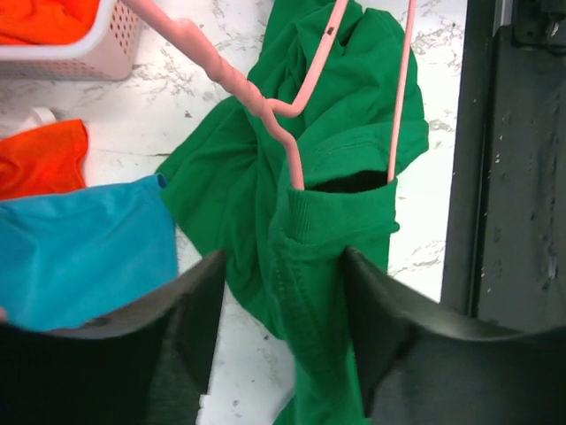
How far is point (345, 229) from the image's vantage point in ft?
0.479

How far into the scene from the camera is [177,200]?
1.187ft

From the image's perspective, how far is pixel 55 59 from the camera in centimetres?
32.3

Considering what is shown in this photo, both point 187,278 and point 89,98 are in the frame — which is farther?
point 89,98

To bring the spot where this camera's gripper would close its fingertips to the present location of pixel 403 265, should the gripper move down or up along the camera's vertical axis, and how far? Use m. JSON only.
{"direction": "down", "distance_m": 0.033}

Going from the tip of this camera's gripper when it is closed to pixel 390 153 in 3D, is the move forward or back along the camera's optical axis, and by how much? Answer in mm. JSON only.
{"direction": "forward", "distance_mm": 63}

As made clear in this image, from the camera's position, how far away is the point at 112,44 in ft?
1.185

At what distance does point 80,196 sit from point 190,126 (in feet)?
0.478

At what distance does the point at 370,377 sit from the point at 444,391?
0.156ft

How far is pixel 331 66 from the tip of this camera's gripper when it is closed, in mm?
226

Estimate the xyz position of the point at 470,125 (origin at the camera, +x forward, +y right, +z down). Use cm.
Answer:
(37.0, 19.7, -9.6)

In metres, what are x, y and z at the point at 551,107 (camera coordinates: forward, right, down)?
(0.355, 0.272, -0.110)

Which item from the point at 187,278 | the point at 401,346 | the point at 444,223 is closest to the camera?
the point at 401,346

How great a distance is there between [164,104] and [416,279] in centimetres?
34.7

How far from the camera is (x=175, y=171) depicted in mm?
385

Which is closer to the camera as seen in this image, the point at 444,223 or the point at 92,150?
the point at 444,223

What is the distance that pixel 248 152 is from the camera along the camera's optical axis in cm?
37.5

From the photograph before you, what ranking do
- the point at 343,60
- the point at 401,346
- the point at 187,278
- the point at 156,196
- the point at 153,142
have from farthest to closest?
1. the point at 153,142
2. the point at 156,196
3. the point at 343,60
4. the point at 187,278
5. the point at 401,346

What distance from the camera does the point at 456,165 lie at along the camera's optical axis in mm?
364

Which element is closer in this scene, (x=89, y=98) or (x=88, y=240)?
(x=88, y=240)

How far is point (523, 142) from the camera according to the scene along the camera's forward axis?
353 millimetres

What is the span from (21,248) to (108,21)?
257mm

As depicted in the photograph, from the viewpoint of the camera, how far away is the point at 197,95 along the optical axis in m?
0.410

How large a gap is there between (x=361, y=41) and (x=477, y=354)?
0.355 metres

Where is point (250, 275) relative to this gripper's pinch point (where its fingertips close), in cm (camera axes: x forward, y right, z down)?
(20.1, -3.6, 4.4)

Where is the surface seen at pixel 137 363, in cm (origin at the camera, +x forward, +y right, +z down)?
(6.3, -2.8, 2.7)

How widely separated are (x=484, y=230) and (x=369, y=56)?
204mm
